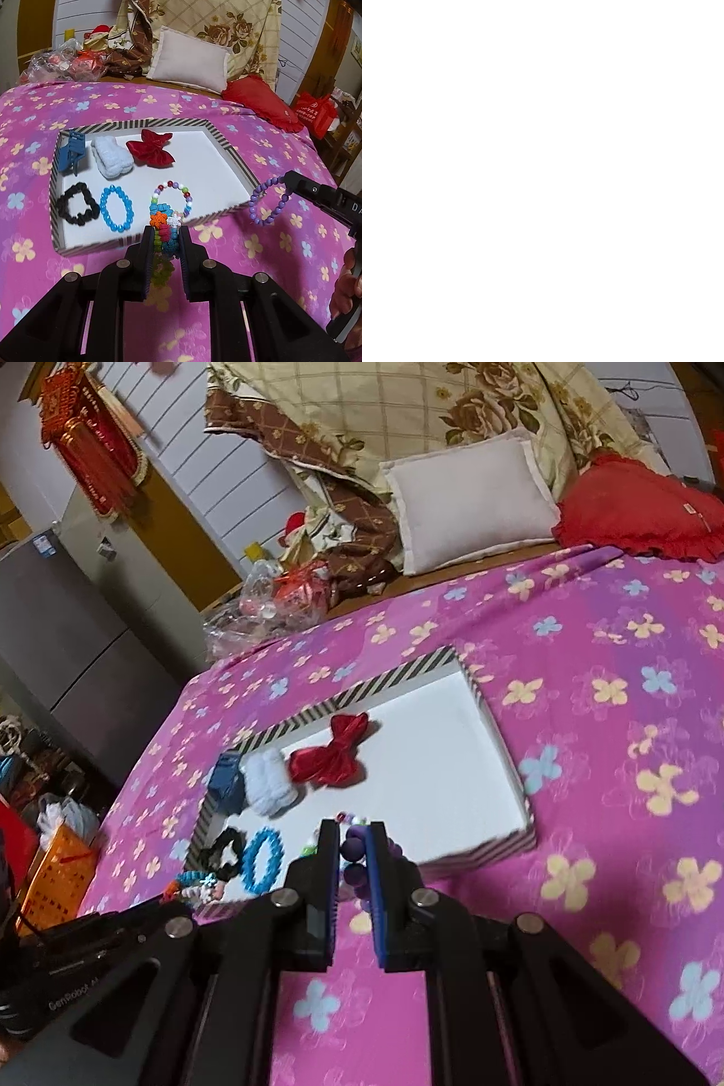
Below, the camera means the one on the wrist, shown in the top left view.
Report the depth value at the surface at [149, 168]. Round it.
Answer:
Approximately 29 cm
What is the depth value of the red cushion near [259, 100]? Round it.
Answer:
Approximately 65 cm
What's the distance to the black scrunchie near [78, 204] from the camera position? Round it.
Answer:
Approximately 21 cm
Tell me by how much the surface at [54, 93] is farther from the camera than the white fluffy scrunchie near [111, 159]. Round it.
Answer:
Approximately 19 cm
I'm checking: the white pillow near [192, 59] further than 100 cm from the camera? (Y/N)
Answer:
N
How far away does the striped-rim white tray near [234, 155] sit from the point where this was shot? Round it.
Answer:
Approximately 34 cm
